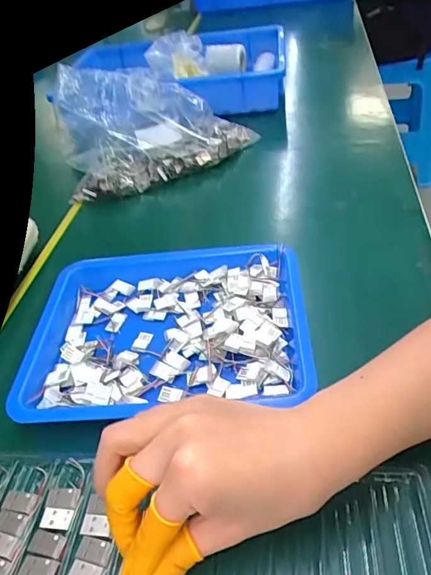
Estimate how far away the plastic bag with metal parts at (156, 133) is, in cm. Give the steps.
Edge pixels: (60, 136), (259, 136)
Actual size ≈ 27.7 cm
Size in the image = 259 - 60 = 199 px
Focal length ≈ 460 px
Depth = focal length * actual size / size in the image = 460 * 27.7 / 199 = 64.0 cm
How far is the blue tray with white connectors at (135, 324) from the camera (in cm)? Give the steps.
Edge pixels: (5, 399), (317, 375)
Actual size ≈ 25.2 cm
Size in the image = sqrt((317 - 5)^2 + (399 - 375)^2) = 313 px
Depth = focal length * actual size / size in the image = 460 * 25.2 / 313 = 37.0 cm
